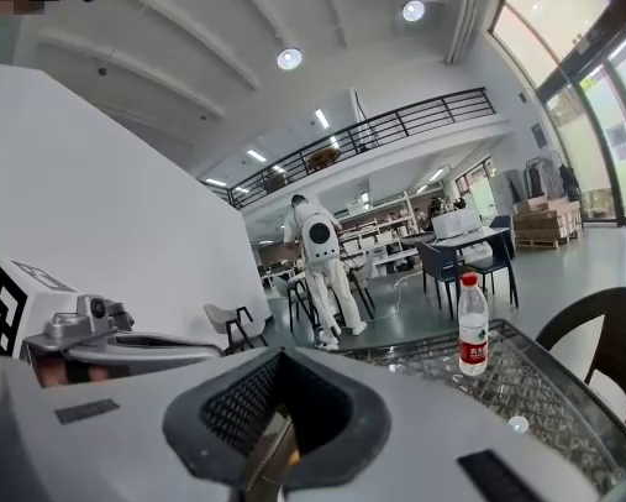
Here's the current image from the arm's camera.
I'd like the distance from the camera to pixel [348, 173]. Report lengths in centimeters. 392.5
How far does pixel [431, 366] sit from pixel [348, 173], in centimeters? 406.0
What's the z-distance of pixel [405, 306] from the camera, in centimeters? 224.1
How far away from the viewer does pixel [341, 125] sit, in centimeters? 575.6
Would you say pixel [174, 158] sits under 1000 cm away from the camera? Yes.
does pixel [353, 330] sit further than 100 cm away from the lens Yes.
